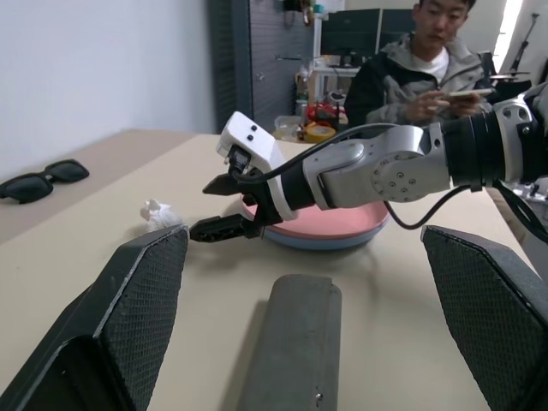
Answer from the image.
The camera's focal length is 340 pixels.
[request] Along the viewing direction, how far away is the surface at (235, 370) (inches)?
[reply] About 9.7 in.
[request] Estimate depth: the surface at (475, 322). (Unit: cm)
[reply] About 7.5 cm.
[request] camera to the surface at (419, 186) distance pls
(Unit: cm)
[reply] About 27.8 cm.
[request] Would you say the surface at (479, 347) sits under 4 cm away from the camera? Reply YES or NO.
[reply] NO.
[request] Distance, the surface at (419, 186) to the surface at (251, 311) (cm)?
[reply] About 17.9 cm.
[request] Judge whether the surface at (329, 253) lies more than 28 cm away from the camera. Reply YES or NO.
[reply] YES.
